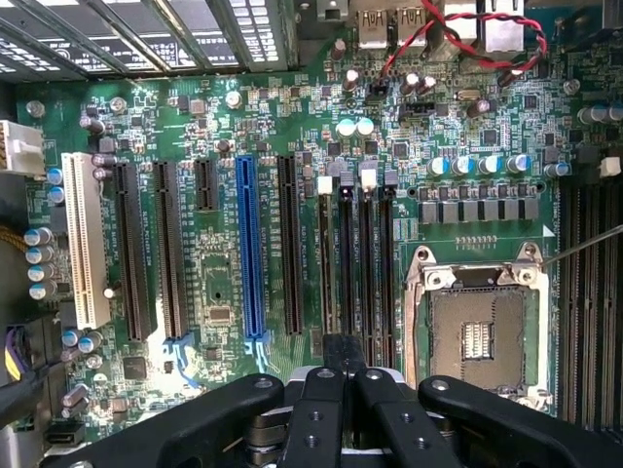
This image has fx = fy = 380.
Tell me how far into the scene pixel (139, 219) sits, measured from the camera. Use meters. 0.197 meters
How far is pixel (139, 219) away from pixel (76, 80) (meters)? 0.077 meters
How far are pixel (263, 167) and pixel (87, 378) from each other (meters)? 0.148 meters
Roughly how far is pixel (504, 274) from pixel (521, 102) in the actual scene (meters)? 0.088 meters
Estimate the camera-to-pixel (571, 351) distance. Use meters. 0.203 meters
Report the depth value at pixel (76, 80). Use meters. 0.192 meters
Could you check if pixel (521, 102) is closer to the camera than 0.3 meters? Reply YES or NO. YES
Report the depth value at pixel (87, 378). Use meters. 0.205 meters
